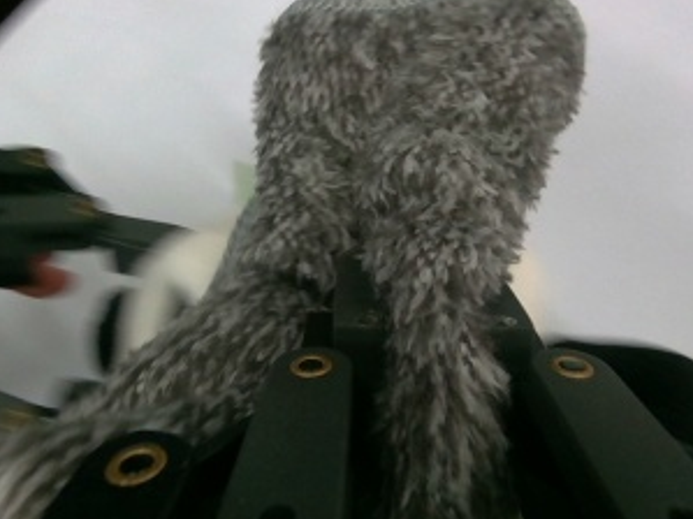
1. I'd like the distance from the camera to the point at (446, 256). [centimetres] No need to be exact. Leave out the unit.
8
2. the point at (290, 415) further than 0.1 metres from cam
No.
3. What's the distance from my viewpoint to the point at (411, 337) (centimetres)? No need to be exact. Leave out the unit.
7
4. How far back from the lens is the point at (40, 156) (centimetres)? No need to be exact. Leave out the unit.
16
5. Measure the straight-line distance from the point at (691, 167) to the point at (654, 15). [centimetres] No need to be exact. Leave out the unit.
7
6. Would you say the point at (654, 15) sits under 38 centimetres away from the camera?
Yes.
